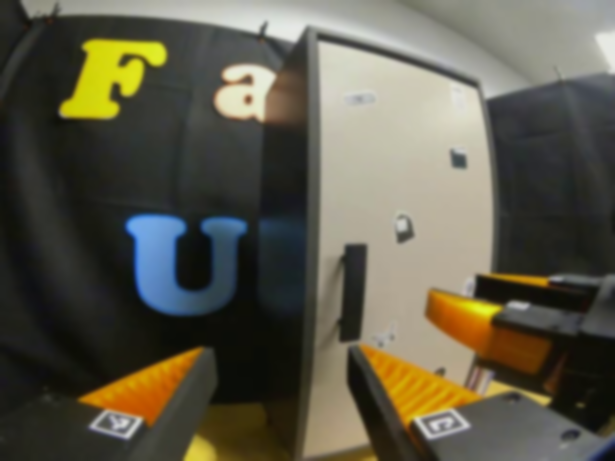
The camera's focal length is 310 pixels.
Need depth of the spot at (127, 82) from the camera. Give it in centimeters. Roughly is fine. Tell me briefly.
The depth is 67 centimeters.

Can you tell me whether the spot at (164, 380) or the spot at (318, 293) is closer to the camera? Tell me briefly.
The spot at (164, 380) is closest.

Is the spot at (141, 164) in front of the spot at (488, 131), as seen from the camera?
no

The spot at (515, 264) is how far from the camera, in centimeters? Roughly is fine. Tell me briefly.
Depth: 125 centimeters.

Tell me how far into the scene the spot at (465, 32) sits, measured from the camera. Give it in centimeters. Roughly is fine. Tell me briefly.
164 centimeters from the camera.

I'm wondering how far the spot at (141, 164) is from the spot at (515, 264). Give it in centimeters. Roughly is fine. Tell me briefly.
My estimate is 160 centimeters.

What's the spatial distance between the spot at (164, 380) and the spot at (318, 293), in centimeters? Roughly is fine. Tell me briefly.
My estimate is 29 centimeters.

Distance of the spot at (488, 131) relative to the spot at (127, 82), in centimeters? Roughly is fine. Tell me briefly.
~93 centimeters

